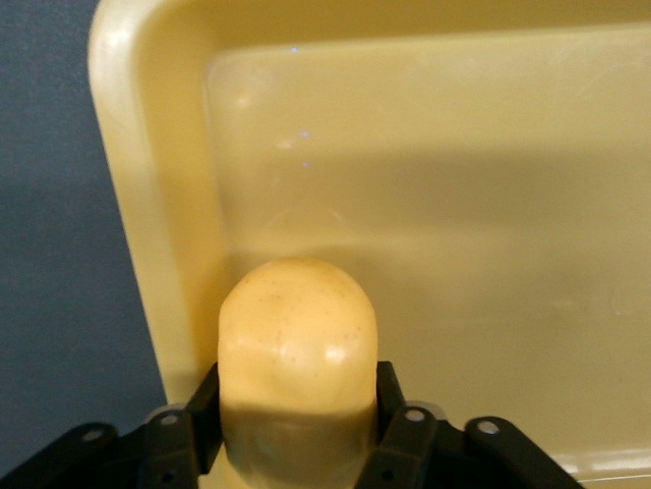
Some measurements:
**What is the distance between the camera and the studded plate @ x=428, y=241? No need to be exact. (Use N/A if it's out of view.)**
N/A

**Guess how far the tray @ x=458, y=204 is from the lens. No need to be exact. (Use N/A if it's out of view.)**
6 in

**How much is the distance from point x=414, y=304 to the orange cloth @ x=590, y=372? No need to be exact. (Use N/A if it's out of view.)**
N/A

